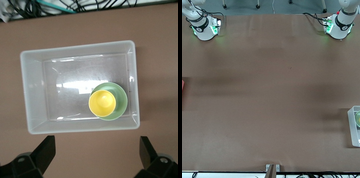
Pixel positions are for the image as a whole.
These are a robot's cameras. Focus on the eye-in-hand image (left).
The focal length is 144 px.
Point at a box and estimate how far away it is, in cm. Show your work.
Location: (33, 92)
Edges: (24, 94), (137, 84)
Size in pixels = √((137 − 24)² + (94 − 84)²) = 113 px
Real size ≈ 32.6 cm
Distance from the camera = focal length × real size ÷ size in pixels = 144 × 32.6 ÷ 113 = 41.5 cm
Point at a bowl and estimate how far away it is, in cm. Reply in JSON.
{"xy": [121, 100], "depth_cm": 44.5}
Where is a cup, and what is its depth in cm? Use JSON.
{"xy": [102, 103], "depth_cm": 42.3}
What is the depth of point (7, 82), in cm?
51.2
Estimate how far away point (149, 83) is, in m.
0.48
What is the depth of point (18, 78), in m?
0.51
